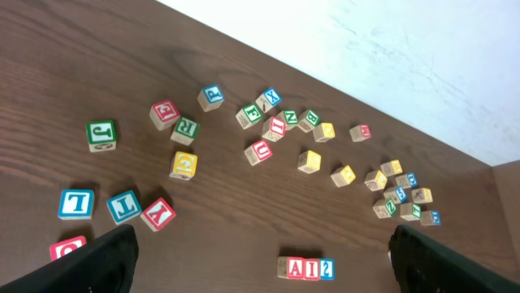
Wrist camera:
Query: Would a move to the left bring the gripper in line with the blue block near (123, 204)? Answer yes or no.
Result: Yes
Query: Compute the distance along the gripper's forward axis from the finger tips to the blue block near (123, 204).
Result: 181 mm
